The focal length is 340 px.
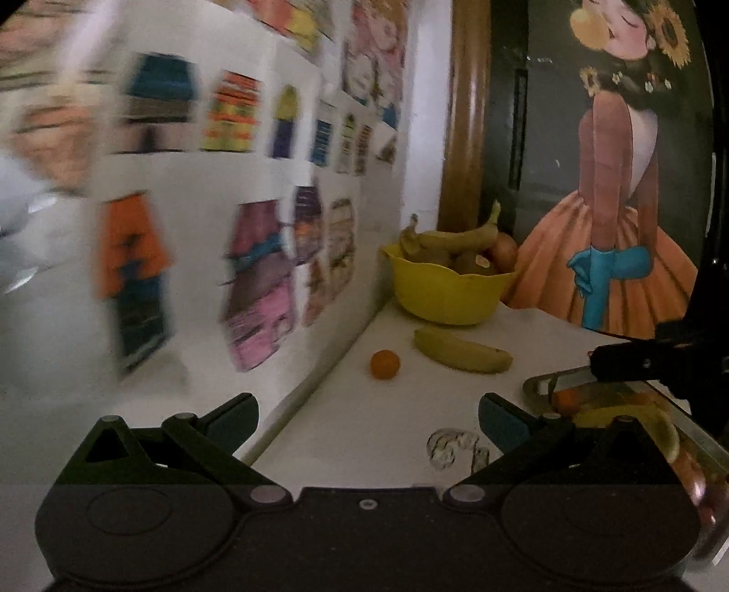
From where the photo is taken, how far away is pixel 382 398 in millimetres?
332

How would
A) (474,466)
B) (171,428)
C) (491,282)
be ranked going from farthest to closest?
1. (491,282)
2. (474,466)
3. (171,428)

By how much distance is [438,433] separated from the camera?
0.288 meters

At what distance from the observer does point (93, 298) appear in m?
0.104

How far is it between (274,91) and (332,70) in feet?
0.351

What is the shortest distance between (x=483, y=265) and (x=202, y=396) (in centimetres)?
38.2

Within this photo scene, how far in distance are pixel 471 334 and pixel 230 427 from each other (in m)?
0.426

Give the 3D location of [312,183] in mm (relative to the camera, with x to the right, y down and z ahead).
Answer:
(-43, -103, 253)

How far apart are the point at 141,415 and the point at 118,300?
57mm

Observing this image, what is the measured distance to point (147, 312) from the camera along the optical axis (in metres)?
0.134

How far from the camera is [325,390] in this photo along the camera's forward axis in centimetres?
33.3

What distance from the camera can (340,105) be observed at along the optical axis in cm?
27.1

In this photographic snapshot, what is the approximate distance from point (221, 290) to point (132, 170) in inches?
3.55

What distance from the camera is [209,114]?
13.5 cm

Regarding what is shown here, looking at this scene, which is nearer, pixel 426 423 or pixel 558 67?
pixel 426 423

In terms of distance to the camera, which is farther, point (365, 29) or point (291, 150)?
point (365, 29)

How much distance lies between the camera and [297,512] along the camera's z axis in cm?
5.3

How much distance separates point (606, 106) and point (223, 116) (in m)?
0.886

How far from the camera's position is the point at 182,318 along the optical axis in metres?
0.157

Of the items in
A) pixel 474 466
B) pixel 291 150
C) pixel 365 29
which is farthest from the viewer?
pixel 365 29

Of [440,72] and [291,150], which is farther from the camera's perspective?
[440,72]

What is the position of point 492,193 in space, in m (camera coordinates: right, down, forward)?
(0.302, -0.291, 0.750)

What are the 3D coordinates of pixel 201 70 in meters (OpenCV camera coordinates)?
(-0.080, -0.117, 0.118)
